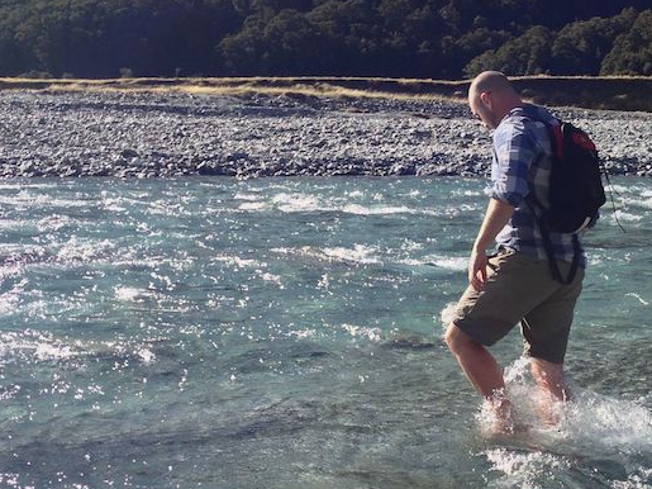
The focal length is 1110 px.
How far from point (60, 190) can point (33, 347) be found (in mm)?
10609

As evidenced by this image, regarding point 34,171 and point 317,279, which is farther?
point 34,171

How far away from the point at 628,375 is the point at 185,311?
3408 mm

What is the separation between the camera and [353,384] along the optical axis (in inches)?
254

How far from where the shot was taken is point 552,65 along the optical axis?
178ft

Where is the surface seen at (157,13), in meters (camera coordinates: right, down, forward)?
(-8.80, -12.08, 58.45)

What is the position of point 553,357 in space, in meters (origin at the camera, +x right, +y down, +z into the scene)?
(1.16, 0.58, 5.62)

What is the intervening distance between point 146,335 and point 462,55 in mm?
52778

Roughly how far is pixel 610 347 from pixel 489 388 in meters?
2.19

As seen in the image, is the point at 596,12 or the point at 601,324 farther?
the point at 596,12

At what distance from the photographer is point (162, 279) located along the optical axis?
32.5 ft

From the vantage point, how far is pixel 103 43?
56713mm

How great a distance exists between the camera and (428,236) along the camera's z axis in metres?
12.9

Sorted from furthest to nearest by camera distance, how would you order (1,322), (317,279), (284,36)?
(284,36) → (317,279) → (1,322)

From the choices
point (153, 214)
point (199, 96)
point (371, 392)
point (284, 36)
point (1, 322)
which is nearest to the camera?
point (371, 392)

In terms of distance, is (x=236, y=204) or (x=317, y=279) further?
(x=236, y=204)

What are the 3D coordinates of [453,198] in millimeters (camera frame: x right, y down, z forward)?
(1963, -708, 17045)

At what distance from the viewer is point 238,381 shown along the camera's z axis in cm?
652

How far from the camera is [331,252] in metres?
11.3

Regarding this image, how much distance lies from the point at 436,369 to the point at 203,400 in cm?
152

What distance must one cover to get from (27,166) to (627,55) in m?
36.5

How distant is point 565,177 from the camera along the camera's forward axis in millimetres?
5152

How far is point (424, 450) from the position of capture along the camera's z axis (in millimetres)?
5282
